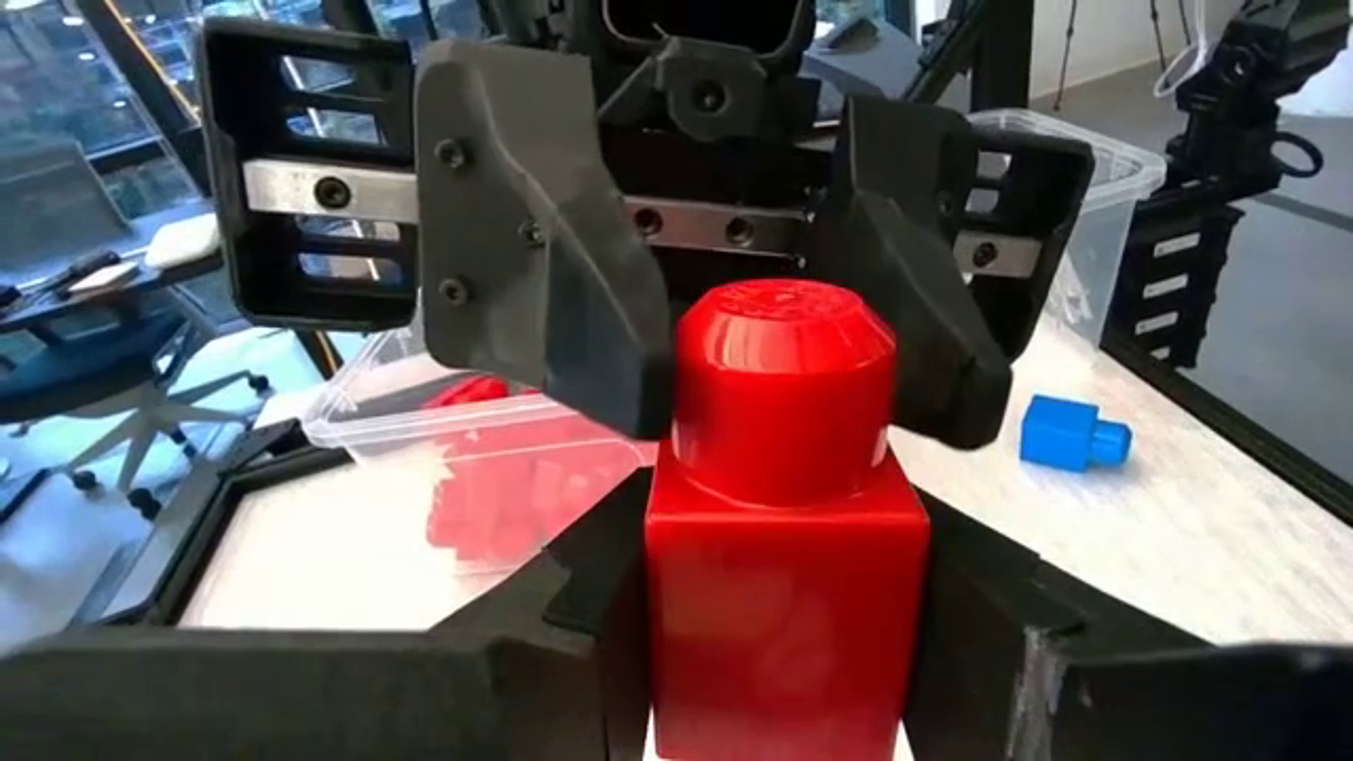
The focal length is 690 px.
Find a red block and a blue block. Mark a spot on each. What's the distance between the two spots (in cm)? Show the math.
Red block: at (787, 531), depth ≈ 7.6 cm
Blue block: at (1068, 440), depth ≈ 41.2 cm
Gap across the image ≈ 22.3 cm
Depth gap = 41.2 − 7.6 = 33.6 cm
Distance = √(gap across the image² + depth gap²) = √(22.3² + 33.6²) = 40.3 cm
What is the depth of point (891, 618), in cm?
7.9
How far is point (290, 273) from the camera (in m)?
0.141
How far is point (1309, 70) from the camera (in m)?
0.568
